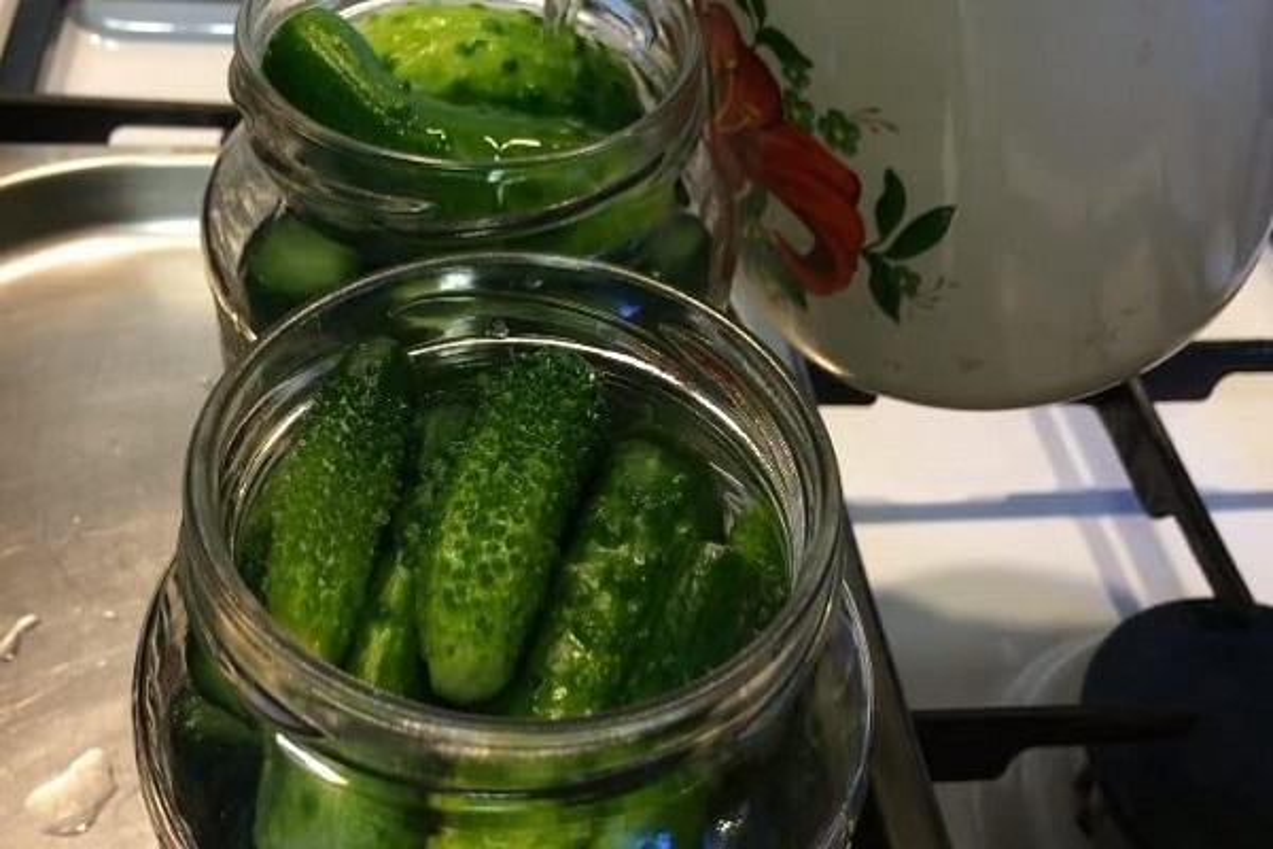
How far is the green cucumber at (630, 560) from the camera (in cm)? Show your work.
Endpoints: (683, 451), (560, 719)
Actual size ≈ 5.6 cm
Size in the image = √((683 - 560)² + (719 - 451)²) = 295 px
Focal length ≈ 1670 px
Distance = focal length · actual size / size in the image = 1670 · 5.6 / 295 = 31.7 cm
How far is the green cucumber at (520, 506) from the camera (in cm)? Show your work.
Endpoints: (558, 352), (440, 699)
Actual size ≈ 6.8 cm
Size in the image = √((558 - 440)² + (699 - 352)²) = 367 px
Distance = focal length · actual size / size in the image = 1670 · 6.8 / 367 = 30.9 cm
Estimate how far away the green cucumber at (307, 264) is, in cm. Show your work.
Endpoints: (251, 318), (359, 257)
Actual size ≈ 3.0 cm
Size in the image = √((359 - 251)² + (318 - 257)²) = 124 px
Distance = focal length · actual size / size in the image = 1670 · 3.0 / 124 = 40.4 cm
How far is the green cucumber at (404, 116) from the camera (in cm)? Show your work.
Endpoints: (263, 59), (601, 130)
Actual size ≈ 8.1 cm
Size in the image = √((601 - 263)² + (130 - 59)²) = 345 px
Distance = focal length · actual size / size in the image = 1670 · 8.1 / 345 = 39.2 cm
